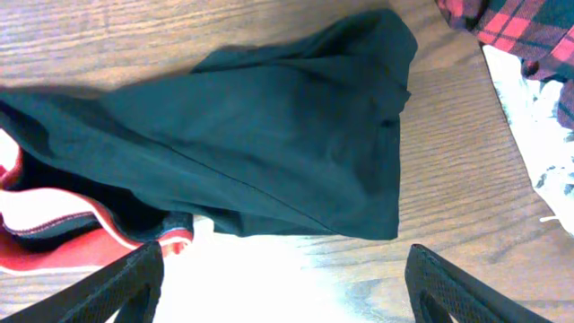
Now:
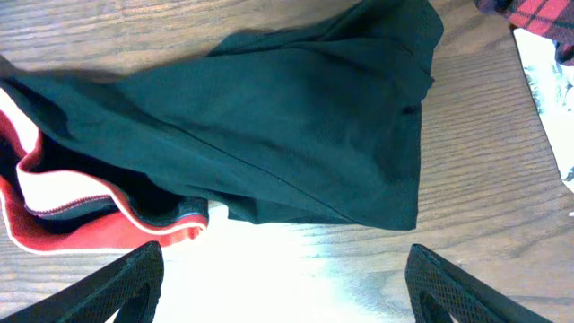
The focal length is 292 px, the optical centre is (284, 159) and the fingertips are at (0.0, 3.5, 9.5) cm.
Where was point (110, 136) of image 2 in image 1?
[94, 153]
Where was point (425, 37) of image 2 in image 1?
[400, 53]
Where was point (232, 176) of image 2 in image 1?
[217, 191]
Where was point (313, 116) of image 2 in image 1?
[295, 131]
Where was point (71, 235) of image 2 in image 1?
[51, 254]
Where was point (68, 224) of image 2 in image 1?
[49, 243]
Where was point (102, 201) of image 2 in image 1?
[85, 218]
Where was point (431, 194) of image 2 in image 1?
[412, 203]
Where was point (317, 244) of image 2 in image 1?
[303, 255]
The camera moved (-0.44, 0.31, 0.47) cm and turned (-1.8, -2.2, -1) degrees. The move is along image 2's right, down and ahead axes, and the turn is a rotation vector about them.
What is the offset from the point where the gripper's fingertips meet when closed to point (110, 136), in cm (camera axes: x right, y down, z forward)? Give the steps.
Same point in image 1: (94, 153)
Lens distortion: small
With the camera's turn undone = (94, 153) rotated by (1.8, 2.2, 1) degrees = (110, 141)
Shift in y = 141 - 136 = 5 px, too small to triangulate
Depth by eye: about 24.4 cm
Right of the camera = (x - centre x) * depth / focal length = (110 - 284) * 24.4 / 292 = -14.5 cm
Down from the camera = (y - centre y) * depth / focal length = (136 - 159) * 24.4 / 292 = -1.9 cm
From the fingertips = (right, down, depth) - fingertips = (-14.5, -1.9, 24.4) - (0.0, 3.5, 9.5) = (-14.5, -5.4, 14.9) cm
Between the fingers? no
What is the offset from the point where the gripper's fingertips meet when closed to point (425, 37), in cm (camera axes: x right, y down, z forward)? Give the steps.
Same point in image 1: (400, 53)
Lens distortion: small
With the camera's turn undone = (400, 53) rotated by (1.8, 2.2, 1) degrees = (417, 43)
Shift in x = 417 - 425 = -8 px, too small to triangulate
Depth by eye: about 23.6 cm
Right of the camera: about 11.5 cm
Down from the camera: about -10.0 cm
From the fingertips = (right, down, depth) - fingertips = (11.5, -10.0, 23.6) - (0.0, 3.5, 9.5) = (11.5, -13.5, 14.1) cm
Between the fingers? no
